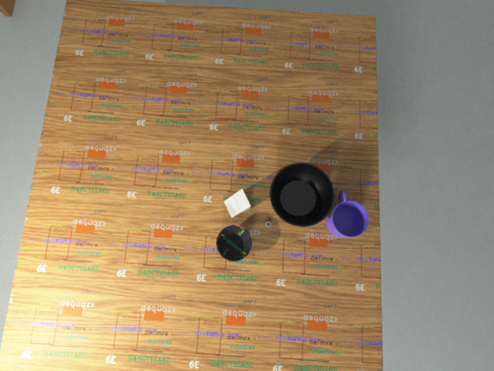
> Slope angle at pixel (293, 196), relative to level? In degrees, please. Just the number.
0
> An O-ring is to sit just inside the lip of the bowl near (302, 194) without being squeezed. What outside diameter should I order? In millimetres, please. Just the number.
152
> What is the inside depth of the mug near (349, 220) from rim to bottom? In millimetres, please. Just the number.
64
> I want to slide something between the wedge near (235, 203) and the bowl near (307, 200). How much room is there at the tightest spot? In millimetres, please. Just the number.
50
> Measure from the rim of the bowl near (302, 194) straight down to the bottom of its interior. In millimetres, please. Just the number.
61
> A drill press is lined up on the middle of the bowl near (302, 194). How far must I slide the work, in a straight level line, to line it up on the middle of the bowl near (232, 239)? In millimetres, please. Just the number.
203
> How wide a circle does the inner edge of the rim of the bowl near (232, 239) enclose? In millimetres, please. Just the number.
85
